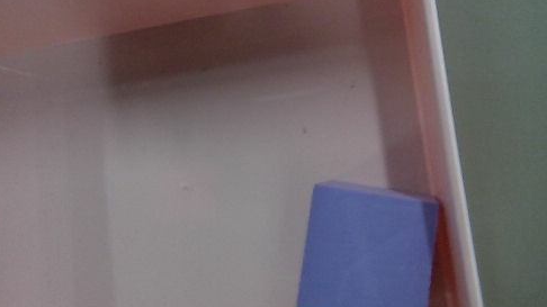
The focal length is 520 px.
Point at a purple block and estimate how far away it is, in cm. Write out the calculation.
Pixel: (366, 277)
Opposite edges: (305, 249), (432, 267)
Apparent size = √((432 - 305)² + (267 - 249)²) = 128 px
Physical size ≈ 6.0 cm
Distance = focal length · physical size / apparent size = 520 · 6.0 / 128 = 24.4 cm
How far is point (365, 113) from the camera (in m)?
0.315
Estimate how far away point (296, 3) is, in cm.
33.4
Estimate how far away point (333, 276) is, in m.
0.248
